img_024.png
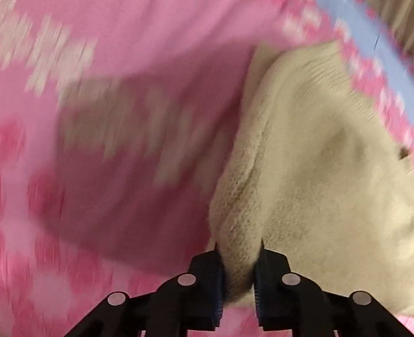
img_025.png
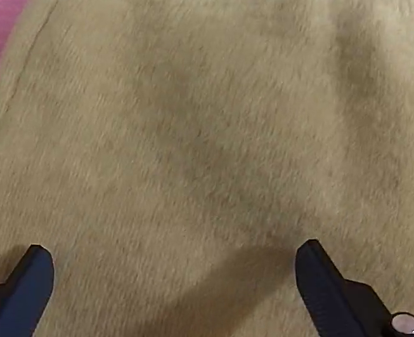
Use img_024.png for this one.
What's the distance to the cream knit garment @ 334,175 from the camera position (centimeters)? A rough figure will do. I'd say 19 cm.
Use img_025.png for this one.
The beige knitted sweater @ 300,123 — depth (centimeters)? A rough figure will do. About 13 cm from the camera.
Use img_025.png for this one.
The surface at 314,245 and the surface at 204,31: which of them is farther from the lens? The surface at 204,31, it's more distant.
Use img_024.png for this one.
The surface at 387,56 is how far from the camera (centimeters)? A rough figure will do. Maybe 34 cm.
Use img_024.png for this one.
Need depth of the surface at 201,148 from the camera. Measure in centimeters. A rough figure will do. It's about 19 cm away.
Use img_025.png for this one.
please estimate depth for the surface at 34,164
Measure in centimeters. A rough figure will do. The camera is 12 cm from the surface at 34,164.
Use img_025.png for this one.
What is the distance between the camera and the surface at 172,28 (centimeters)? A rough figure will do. I'd say 14 cm.
